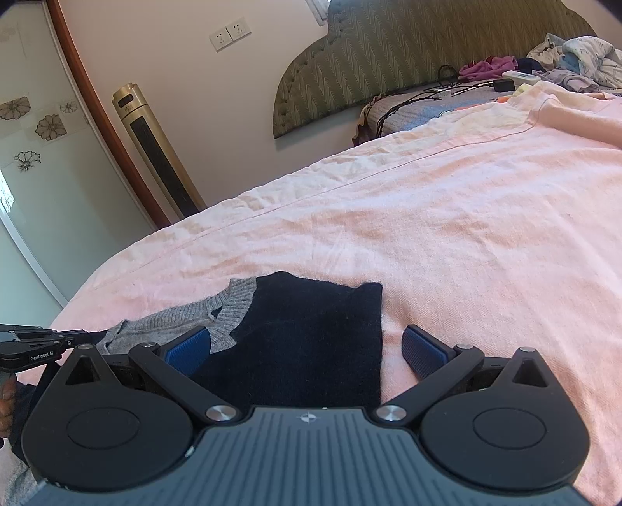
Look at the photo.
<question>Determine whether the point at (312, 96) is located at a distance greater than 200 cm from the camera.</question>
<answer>no</answer>
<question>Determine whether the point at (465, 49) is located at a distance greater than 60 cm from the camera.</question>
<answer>yes</answer>
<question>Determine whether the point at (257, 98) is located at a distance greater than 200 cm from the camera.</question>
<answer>no</answer>
